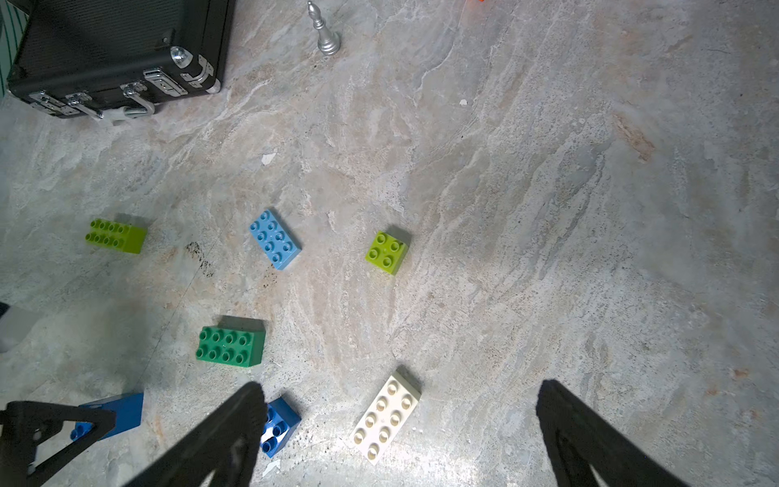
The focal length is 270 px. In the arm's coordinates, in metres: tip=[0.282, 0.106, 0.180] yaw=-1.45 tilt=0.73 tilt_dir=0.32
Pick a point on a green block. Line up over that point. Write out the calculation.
Green block: at (109, 234)
Spot straight below the gripper: (429, 345)
Gap right in the picture ~ -0.400 m
Gap up in the picture ~ 0.116 m
Picture right, in the arm's axes = (cos(yaw), sin(yaw)) = (cos(-1.45), sin(-1.45)) = (0.121, -0.993)
Picture up, in the arm's axes = (-sin(yaw), cos(yaw)) = (0.993, 0.121)
Move = gap right * picture right + gap up * picture up = -0.400 * (0.121, -0.993) + 0.116 * (0.993, 0.121) = (0.067, 0.411) m
Goal = tip + move = (0.282, 0.106) + (0.067, 0.411) = (0.349, 0.517) m
Length of the move = sqrt(0.067**2 + 0.411**2) = 0.416 m
Lined up before the move (within 0.02 m)? 0.416 >= 0.02, so no
